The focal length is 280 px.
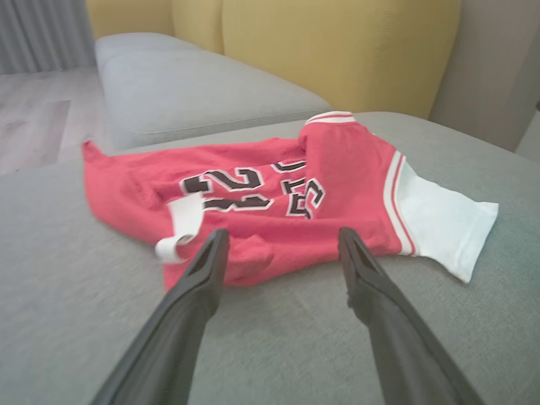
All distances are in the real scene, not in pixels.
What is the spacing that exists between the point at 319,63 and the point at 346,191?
71.2cm

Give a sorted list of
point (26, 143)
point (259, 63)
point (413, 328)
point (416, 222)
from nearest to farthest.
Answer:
point (413, 328) → point (416, 222) → point (259, 63) → point (26, 143)

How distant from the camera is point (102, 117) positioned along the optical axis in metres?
1.632

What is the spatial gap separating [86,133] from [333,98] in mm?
1286

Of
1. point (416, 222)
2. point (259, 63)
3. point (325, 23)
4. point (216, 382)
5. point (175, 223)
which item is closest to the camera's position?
point (216, 382)

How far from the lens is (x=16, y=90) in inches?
85.76

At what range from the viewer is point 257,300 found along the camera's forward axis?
191 mm

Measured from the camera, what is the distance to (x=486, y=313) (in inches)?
7.89

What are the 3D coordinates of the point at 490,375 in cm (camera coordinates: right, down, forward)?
(15.0, 11.8, 16.9)

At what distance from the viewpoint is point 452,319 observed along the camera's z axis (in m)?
0.192

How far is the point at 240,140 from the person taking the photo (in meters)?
0.415

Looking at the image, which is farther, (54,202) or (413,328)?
(54,202)

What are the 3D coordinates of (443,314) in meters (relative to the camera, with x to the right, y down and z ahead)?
(0.130, 0.084, 0.195)

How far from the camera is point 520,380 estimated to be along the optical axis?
169 mm

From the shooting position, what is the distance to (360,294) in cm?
7.9

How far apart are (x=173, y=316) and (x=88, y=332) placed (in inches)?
5.67

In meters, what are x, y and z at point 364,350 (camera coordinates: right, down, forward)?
(0.061, 0.097, 0.171)

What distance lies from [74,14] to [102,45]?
4.982 feet

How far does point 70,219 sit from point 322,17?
0.833 m

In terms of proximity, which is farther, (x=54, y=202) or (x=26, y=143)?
(x=26, y=143)

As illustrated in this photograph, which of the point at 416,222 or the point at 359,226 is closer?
the point at 359,226

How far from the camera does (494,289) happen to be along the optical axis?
0.710 feet

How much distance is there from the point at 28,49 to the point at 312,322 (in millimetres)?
3807
